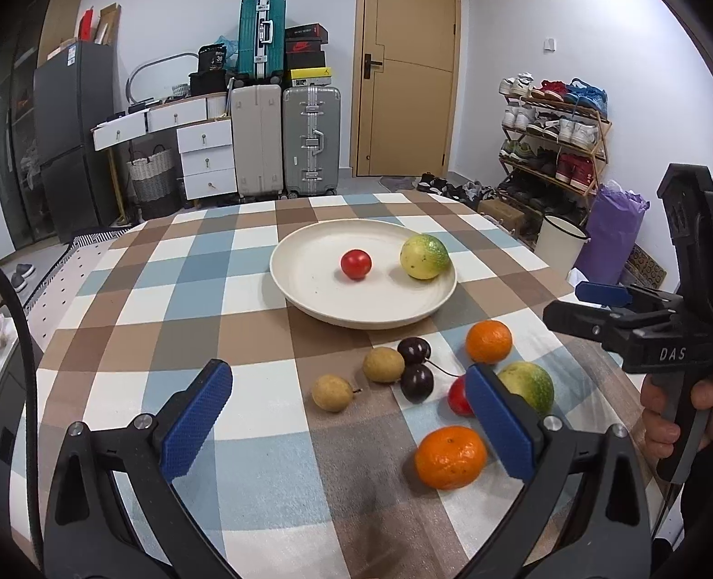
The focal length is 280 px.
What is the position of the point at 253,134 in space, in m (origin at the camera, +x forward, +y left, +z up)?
(1.868, 0.809, 1.230)

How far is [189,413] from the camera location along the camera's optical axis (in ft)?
0.239

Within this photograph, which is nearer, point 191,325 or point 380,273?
point 191,325

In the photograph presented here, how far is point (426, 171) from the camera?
10.181 feet

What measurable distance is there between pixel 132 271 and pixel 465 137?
11.016 ft

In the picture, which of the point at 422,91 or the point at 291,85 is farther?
the point at 422,91

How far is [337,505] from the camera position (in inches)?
5.94

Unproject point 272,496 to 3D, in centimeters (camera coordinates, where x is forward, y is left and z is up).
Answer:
(15.1, 5.8, -14.7)

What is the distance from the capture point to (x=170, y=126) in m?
1.527

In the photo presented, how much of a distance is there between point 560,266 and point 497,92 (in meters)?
2.005

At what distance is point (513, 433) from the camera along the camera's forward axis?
2.77 inches

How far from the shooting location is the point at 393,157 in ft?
9.554

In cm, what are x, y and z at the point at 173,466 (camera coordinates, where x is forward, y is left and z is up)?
(5.7, 5.3, -5.3)

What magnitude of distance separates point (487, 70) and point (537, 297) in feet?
10.018

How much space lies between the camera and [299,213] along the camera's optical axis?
1.789ft

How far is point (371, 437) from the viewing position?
0.653 feet

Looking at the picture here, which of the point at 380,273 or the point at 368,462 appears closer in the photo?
the point at 368,462

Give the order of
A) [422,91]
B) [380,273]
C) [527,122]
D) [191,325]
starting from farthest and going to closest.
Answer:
[422,91], [527,122], [380,273], [191,325]

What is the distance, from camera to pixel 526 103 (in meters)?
1.402

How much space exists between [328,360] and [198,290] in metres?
0.205

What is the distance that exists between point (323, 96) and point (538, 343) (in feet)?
7.430

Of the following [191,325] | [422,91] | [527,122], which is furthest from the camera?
[422,91]

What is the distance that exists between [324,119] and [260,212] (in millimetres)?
1852
